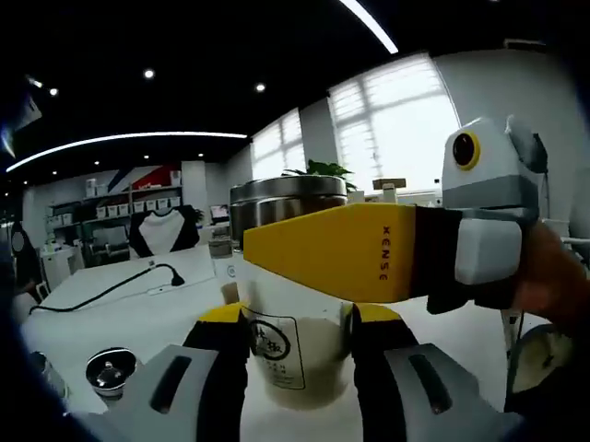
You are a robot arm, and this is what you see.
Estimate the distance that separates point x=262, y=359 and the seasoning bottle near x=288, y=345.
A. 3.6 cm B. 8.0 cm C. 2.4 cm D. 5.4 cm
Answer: C. 2.4 cm
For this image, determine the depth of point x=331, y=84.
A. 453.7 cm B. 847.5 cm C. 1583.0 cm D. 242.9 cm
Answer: D. 242.9 cm
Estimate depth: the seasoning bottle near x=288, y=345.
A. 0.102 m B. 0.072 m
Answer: B. 0.072 m
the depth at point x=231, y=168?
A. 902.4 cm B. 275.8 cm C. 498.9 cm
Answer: C. 498.9 cm
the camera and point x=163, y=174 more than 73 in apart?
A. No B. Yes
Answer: B. Yes
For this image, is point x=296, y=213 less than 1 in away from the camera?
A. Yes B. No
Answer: B. No
